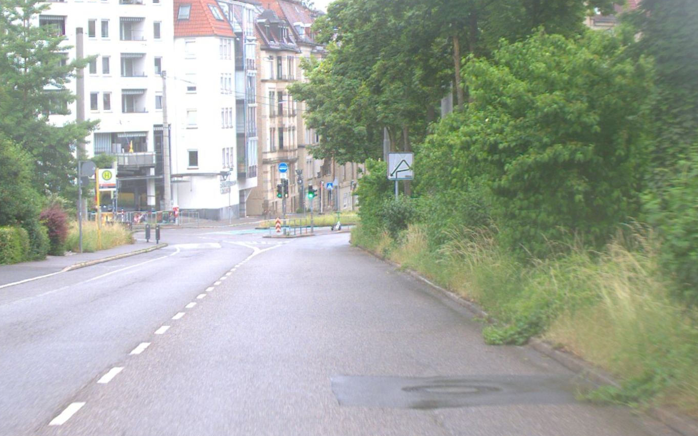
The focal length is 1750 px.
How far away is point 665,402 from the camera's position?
41.5ft

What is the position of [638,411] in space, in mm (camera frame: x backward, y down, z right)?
(-12760, 1403, 2112)

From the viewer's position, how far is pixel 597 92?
22726 millimetres

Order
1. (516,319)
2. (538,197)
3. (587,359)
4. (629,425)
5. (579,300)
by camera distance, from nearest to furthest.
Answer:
(629,425)
(587,359)
(579,300)
(516,319)
(538,197)

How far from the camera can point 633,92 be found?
2224cm

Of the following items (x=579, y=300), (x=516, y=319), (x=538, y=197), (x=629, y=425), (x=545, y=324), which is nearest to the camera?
(x=629, y=425)

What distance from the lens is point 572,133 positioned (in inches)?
885

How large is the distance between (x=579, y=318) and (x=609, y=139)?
496 centimetres

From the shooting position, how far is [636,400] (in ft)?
43.8

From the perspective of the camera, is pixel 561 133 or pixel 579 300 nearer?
pixel 579 300

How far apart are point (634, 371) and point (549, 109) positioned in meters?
8.31

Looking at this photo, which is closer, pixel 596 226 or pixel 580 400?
pixel 580 400

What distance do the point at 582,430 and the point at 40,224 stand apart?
4356 centimetres

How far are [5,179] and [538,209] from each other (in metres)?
31.3

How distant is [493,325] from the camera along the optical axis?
22.2m

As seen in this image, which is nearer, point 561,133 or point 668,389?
point 668,389

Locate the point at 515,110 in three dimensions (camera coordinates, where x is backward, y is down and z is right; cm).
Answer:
(-2342, -143, 223)

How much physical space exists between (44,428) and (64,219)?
4998 centimetres

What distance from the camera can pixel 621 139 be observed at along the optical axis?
22.9 metres

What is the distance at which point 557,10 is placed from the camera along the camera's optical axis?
27.0 meters

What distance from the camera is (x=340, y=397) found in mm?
14185

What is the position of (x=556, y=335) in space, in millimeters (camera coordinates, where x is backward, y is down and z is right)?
(-19075, 1271, 2254)

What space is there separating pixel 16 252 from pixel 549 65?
98.6ft
